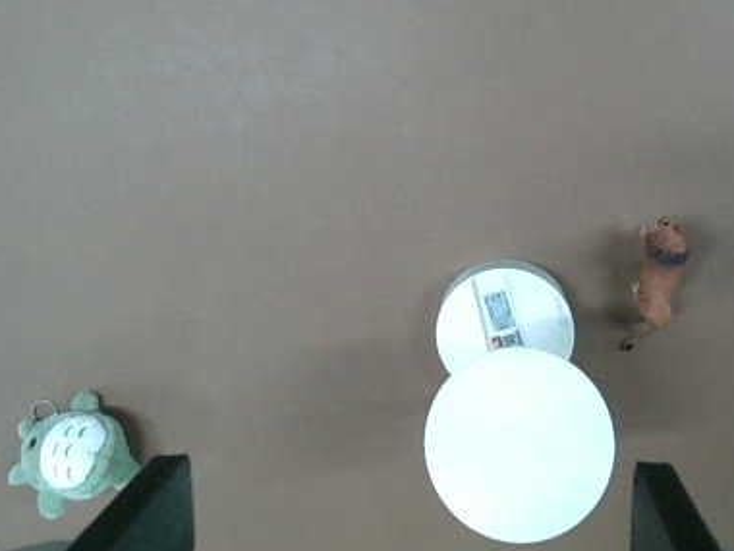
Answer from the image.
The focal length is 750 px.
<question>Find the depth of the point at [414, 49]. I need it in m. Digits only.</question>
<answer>0.618</answer>
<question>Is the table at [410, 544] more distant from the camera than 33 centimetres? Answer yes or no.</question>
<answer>yes</answer>
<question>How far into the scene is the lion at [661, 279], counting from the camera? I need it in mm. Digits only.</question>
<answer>574</answer>
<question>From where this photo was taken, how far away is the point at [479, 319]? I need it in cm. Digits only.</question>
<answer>63.4</answer>
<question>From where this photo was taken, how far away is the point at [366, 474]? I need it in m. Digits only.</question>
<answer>0.721</answer>
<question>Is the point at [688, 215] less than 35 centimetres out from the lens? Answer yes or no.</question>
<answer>no</answer>
